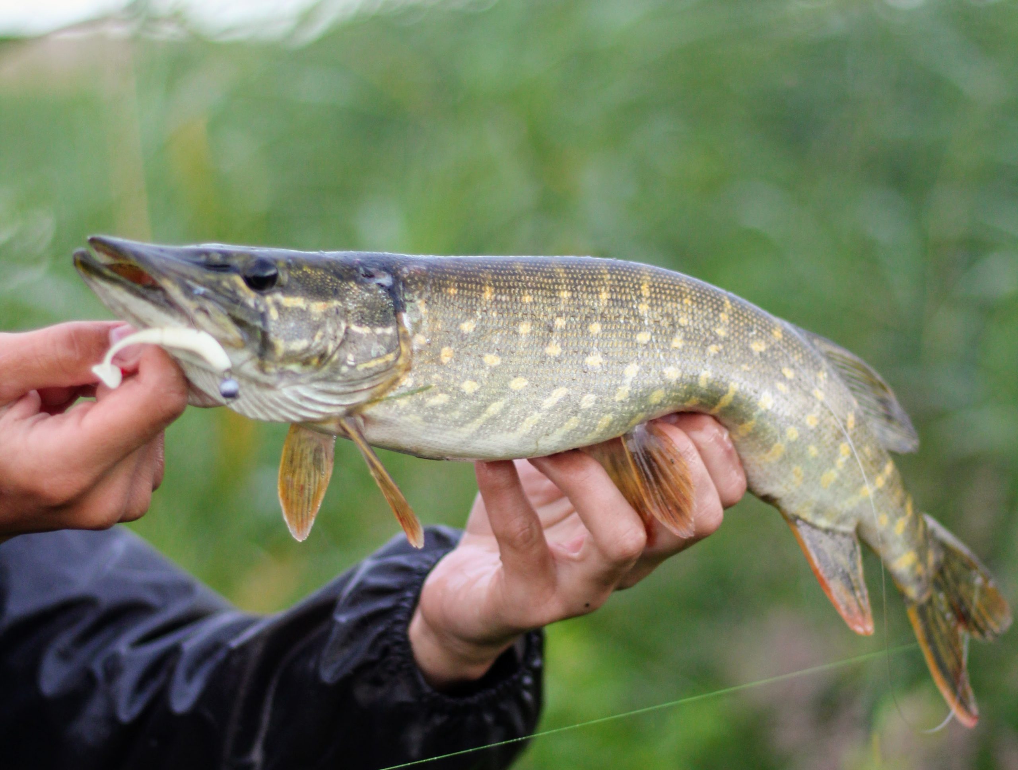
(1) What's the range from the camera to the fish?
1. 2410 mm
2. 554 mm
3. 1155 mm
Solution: 2
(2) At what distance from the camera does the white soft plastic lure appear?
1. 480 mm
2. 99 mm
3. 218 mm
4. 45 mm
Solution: 1
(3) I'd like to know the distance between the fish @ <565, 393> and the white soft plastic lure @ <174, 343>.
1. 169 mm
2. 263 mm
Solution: 1
